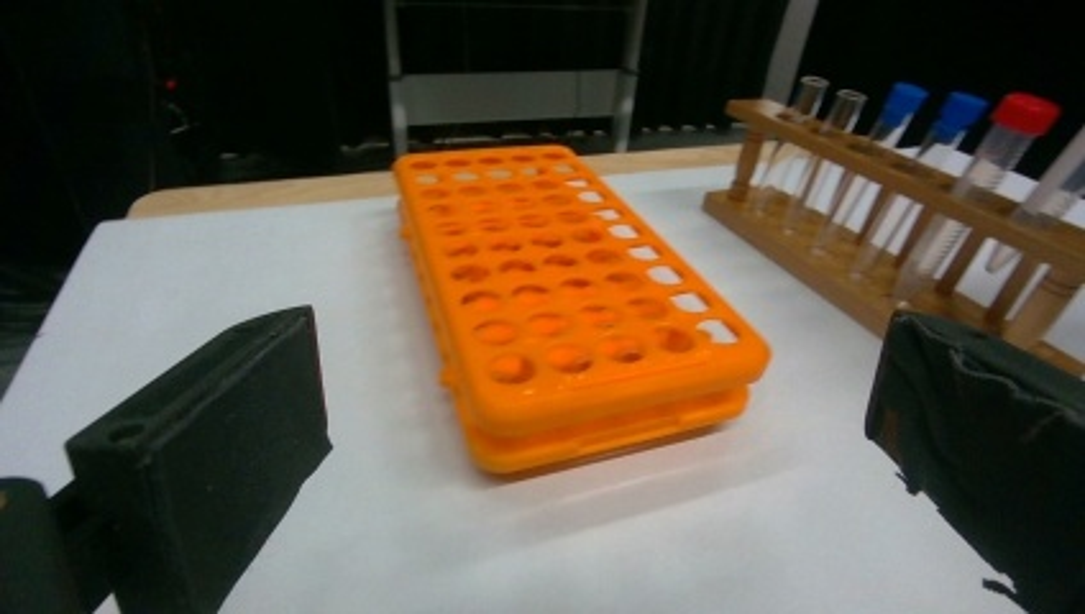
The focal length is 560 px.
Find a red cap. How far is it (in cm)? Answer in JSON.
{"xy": [1027, 113], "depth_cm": 24.3}
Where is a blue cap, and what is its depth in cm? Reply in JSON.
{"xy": [963, 108], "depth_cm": 27.2}
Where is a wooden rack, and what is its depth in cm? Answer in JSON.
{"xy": [1050, 246], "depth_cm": 23.7}
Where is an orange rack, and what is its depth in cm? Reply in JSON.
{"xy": [605, 359], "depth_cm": 21.2}
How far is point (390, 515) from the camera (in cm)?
20.7
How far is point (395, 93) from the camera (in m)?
1.61
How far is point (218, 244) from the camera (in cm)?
35.5
